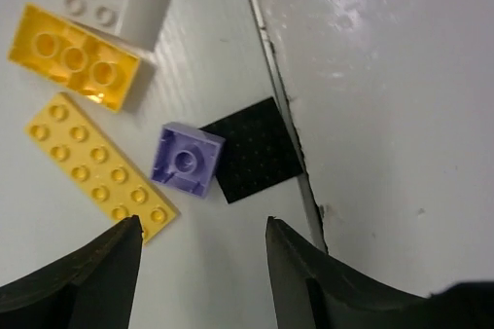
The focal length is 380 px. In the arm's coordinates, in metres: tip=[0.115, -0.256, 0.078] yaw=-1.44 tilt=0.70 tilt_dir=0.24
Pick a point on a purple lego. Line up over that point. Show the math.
Purple lego: pixel (189, 152)
Spot straight below the gripper: (219, 189)
Gap right in the picture ≈ -0.013 m
Gap up in the picture ≈ 0.025 m
Picture right, in the arm's axes = (cos(yaw), sin(yaw)) = (cos(-1.44), sin(-1.44)) = (0.130, -0.991)
Picture up, in the arm's axes = (-sin(yaw), cos(yaw)) = (0.991, 0.130)
Move = gap right * picture right + gap up * picture up = -0.013 * (0.130, -0.991) + 0.025 * (0.991, 0.130) = (0.023, 0.016) m
Target = tip + move = (0.115, -0.256) + (0.023, 0.016) = (0.138, -0.240) m
Length of the move = sqrt(0.023^2 + 0.016^2) = 0.028 m
Already lined up (within 0.02 m)? 0.028 >= 0.02, so no
